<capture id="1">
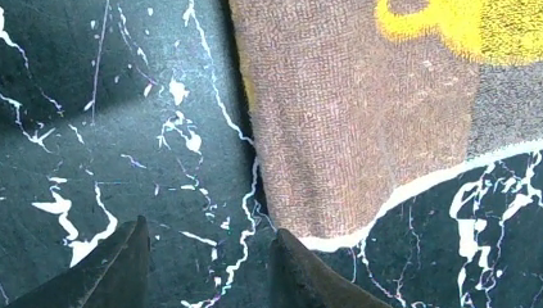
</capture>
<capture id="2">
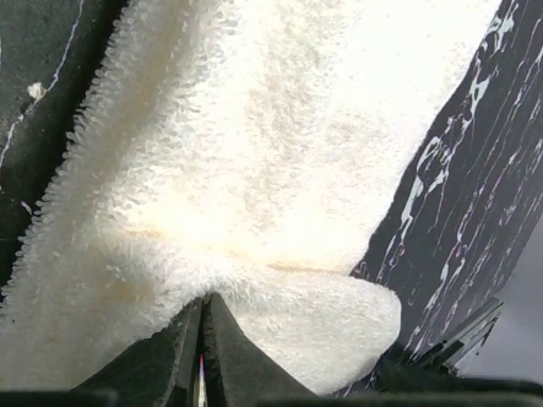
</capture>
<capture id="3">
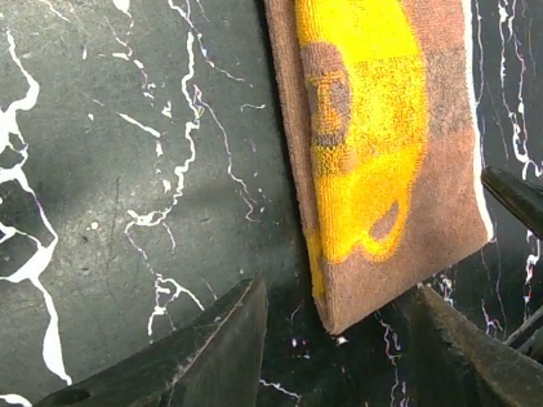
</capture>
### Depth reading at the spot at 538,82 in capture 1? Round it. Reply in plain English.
Roughly 10 inches.

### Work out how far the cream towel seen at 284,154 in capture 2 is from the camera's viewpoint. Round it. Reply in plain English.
6 inches.

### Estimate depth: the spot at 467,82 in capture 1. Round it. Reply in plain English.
9 inches.

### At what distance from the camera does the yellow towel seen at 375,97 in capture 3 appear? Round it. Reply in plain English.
The yellow towel seen at 375,97 in capture 3 sits about 11 inches away.

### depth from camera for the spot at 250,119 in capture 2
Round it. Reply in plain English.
Roughly 5 inches.

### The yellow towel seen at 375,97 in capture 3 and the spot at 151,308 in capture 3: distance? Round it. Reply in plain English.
~6 inches

